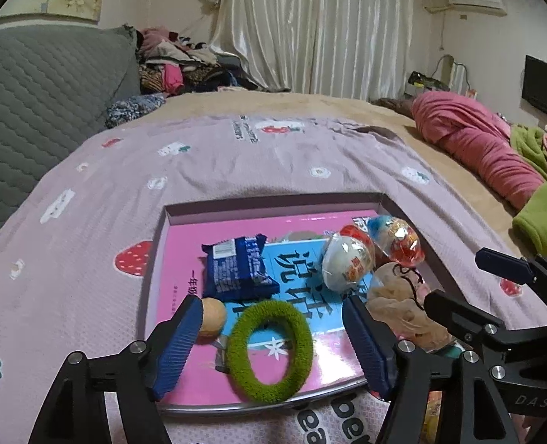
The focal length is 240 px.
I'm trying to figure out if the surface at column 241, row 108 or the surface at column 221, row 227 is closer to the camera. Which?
the surface at column 221, row 227
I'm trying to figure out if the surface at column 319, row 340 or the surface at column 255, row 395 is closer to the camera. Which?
the surface at column 255, row 395
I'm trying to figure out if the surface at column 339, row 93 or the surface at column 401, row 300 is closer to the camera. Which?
the surface at column 401, row 300
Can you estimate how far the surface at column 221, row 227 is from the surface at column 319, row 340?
17.5 cm
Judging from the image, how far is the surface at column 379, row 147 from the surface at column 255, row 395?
59.3 cm
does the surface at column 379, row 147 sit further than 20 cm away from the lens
yes
